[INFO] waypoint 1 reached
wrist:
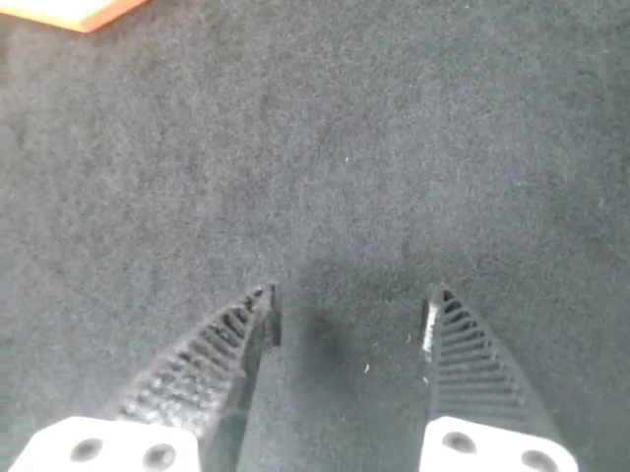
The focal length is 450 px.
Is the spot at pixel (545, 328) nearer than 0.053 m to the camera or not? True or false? false
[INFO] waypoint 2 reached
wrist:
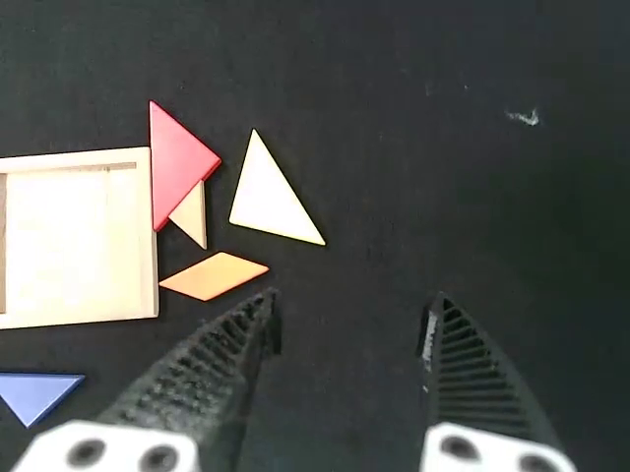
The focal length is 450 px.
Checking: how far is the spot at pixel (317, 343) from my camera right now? about 0.30 m
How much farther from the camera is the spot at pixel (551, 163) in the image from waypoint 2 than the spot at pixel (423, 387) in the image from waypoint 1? 0.16 m
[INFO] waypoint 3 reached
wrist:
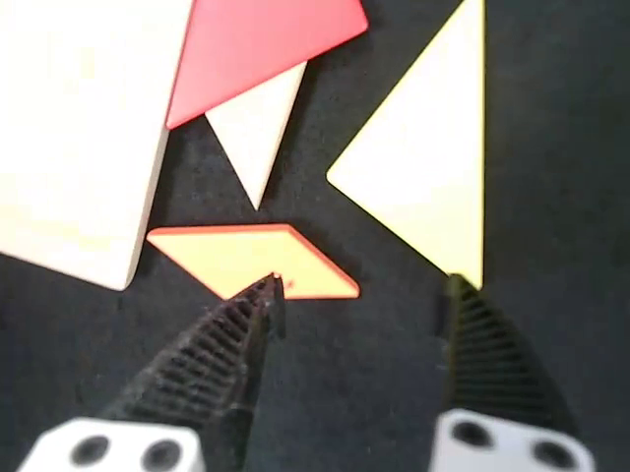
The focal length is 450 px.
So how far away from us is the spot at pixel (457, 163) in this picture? about 0.14 m
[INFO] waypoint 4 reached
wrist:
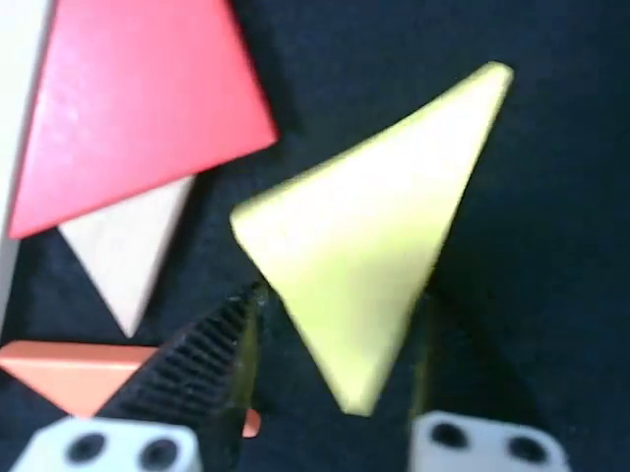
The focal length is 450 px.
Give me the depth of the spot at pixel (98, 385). about 0.13 m
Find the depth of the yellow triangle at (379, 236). about 0.11 m
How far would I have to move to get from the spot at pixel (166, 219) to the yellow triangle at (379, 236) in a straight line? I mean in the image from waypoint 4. about 0.05 m
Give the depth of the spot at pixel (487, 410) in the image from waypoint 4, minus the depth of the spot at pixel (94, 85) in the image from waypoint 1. -0.06 m
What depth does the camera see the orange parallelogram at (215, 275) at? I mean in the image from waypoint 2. about 0.30 m
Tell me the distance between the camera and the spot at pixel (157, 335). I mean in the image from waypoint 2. about 0.30 m
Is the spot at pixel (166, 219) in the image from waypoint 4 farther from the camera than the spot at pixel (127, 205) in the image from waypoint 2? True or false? false
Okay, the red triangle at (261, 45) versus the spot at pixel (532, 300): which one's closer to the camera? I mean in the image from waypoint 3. the red triangle at (261, 45)
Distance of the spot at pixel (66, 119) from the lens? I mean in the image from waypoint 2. about 0.32 m
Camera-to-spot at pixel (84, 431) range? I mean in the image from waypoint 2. about 0.08 m
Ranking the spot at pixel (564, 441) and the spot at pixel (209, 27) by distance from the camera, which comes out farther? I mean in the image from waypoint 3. the spot at pixel (209, 27)
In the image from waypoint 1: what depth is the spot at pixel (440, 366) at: about 0.09 m
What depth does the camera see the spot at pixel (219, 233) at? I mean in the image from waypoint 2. about 0.31 m
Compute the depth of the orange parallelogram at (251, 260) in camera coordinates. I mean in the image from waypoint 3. about 0.16 m
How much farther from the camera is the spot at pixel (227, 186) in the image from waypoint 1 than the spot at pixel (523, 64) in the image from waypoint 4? 0.04 m
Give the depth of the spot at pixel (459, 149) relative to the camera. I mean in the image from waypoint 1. about 0.13 m
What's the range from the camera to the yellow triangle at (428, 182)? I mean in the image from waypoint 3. about 0.15 m
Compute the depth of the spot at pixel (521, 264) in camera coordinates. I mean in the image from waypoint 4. about 0.12 m
